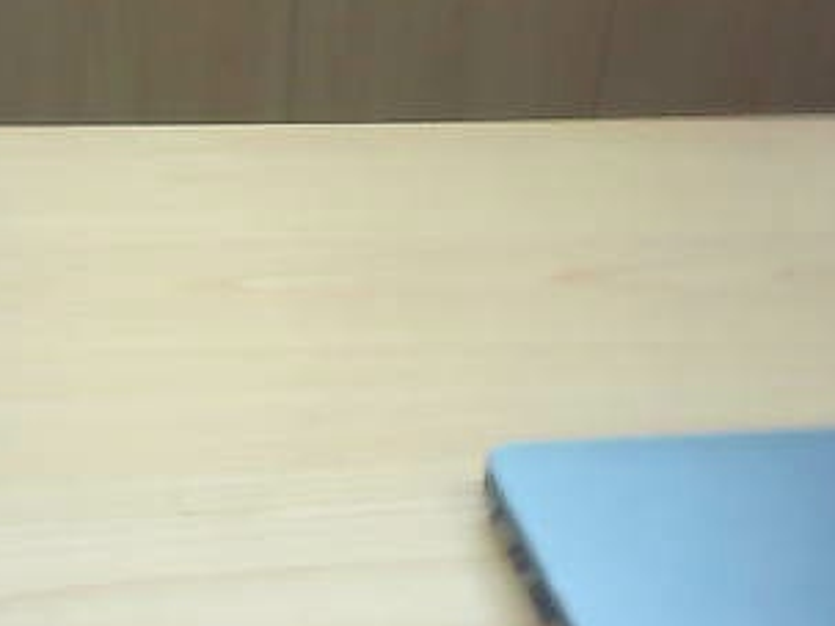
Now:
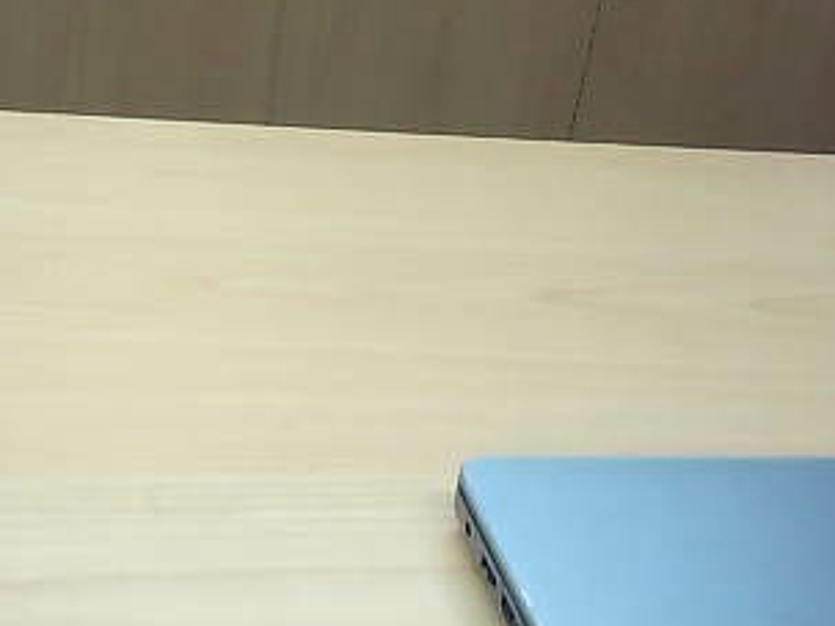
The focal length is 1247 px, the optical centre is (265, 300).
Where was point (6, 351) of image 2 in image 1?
[29, 365]
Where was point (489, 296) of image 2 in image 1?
[510, 281]
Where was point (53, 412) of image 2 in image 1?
[77, 422]
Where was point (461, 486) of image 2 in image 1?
[490, 474]
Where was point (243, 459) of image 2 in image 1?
[268, 458]
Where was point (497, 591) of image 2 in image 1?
[529, 577]
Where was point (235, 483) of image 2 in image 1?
[261, 484]
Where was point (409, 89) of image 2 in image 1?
[428, 78]
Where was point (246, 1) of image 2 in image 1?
[259, 0]
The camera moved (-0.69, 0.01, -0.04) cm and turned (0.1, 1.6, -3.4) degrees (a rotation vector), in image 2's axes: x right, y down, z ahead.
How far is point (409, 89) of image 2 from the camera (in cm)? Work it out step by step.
Match in image 1: (428, 78)
Lens distortion: small
Corrected for the turn = (428, 78) rotated by (-0.1, -1.6, 3.4) degrees = (405, 90)
Parallax in x = 405 - 409 = -4 px, too small to triangulate
Estimated depth ~ 201.0 cm
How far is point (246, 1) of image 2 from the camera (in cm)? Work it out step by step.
Match in image 1: (259, 0)
Lens distortion: small
Corrected for the turn = (259, 0) rotated by (-0.1, -1.6, 3.4) degrees = (242, 1)
Parallax in x = 242 - 246 = -4 px, too small to triangulate
Estimated depth ~ 190.6 cm
